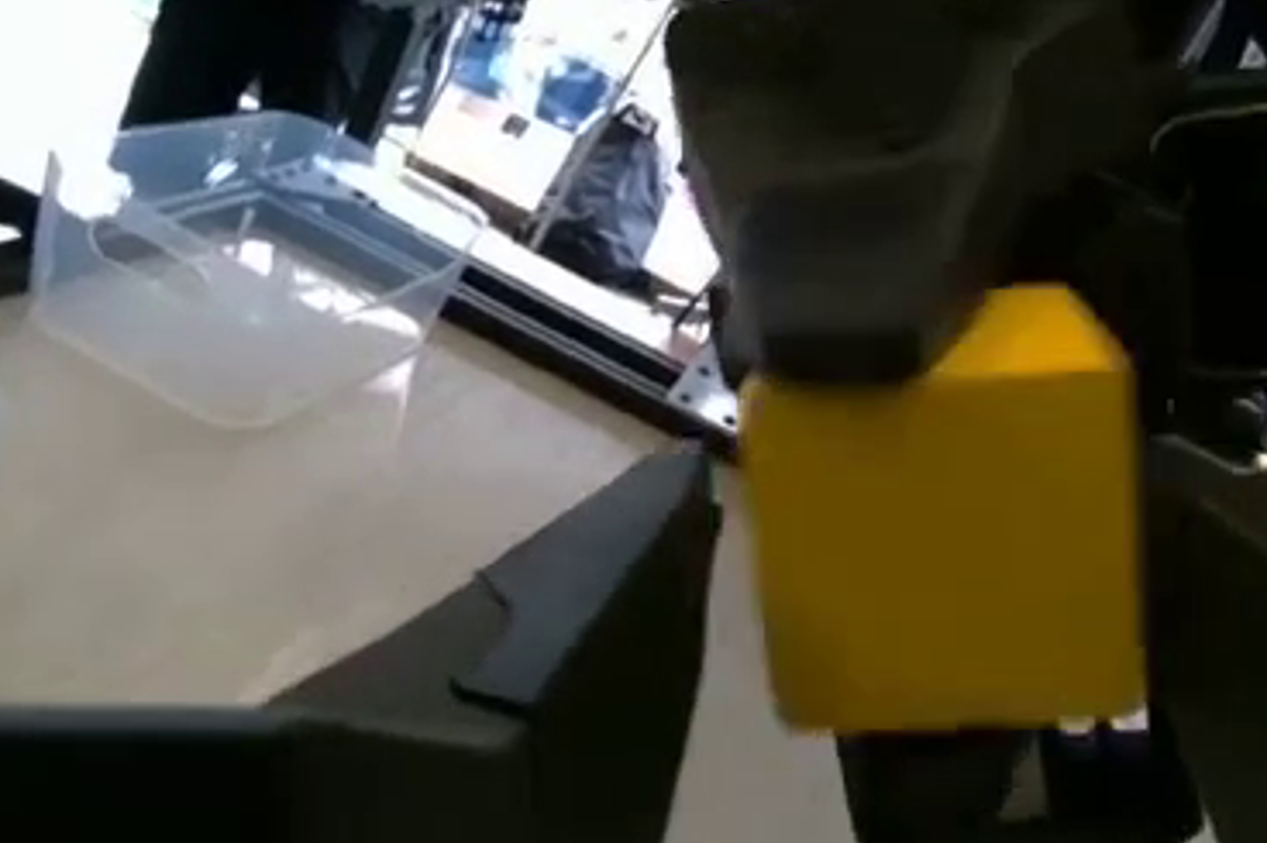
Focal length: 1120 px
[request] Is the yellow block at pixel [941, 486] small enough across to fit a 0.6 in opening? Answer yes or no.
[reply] No
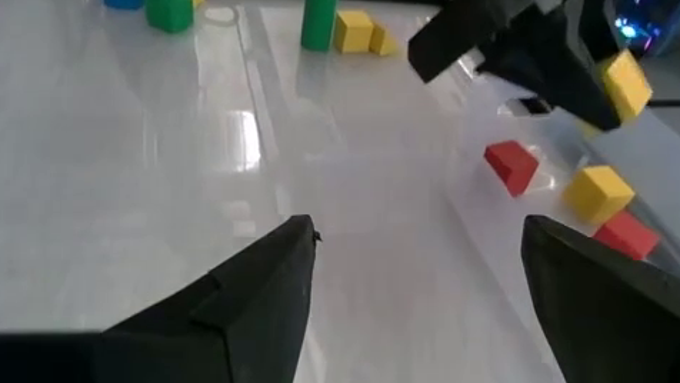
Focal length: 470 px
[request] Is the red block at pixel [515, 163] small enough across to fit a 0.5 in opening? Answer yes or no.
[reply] No
